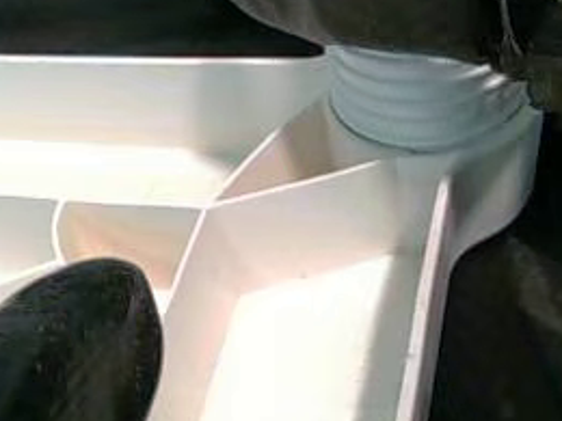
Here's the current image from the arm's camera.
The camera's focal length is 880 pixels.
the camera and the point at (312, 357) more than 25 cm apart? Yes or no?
No.
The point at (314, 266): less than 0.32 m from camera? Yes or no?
Yes.
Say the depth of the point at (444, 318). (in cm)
21.4 cm.
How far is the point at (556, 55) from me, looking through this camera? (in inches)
5.4 in.
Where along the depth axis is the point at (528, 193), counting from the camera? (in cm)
22.1 cm.
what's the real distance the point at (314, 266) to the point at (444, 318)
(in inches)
1.7 in.
